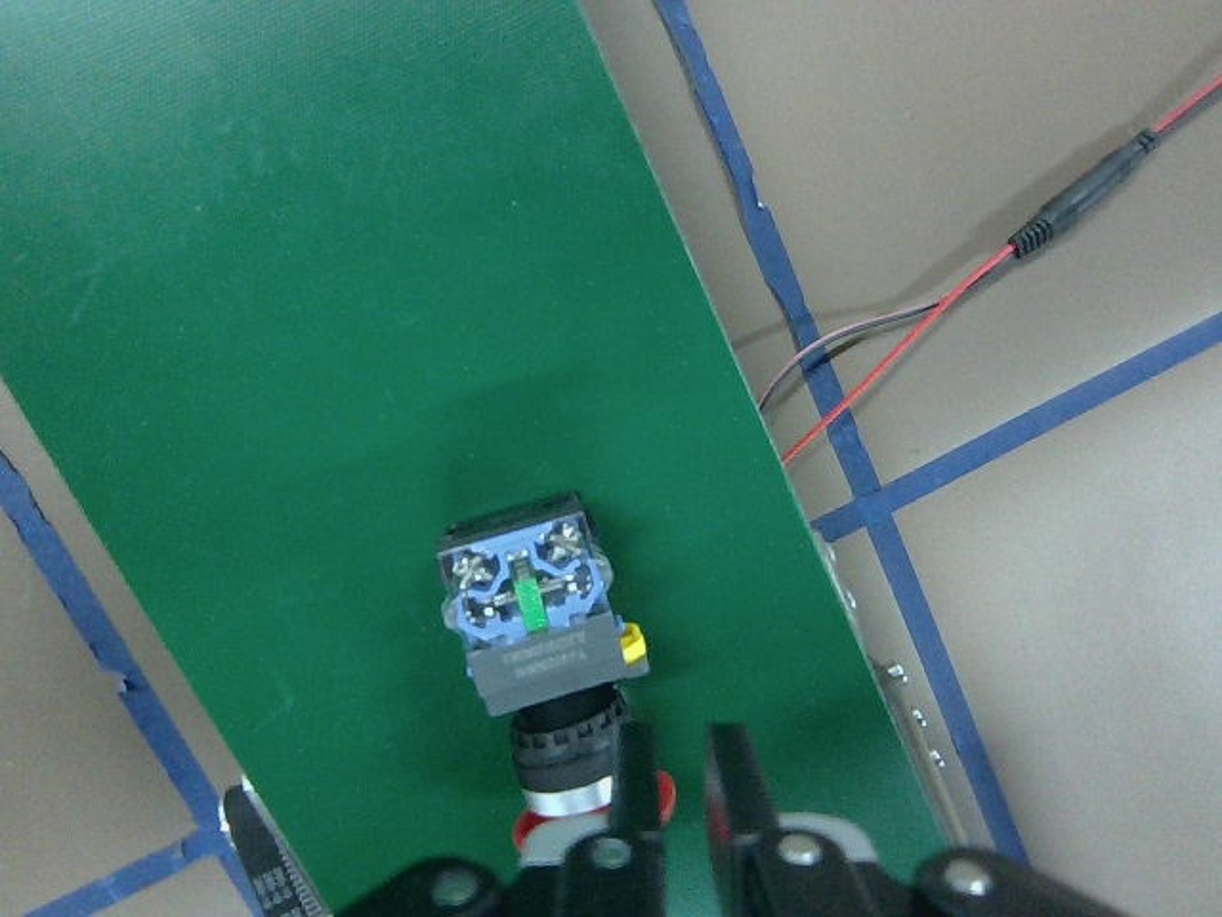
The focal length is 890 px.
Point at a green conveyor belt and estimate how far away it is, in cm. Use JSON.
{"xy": [354, 291], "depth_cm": 20.0}
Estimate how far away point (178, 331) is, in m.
0.196
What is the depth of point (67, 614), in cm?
27.4
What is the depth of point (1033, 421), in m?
0.303
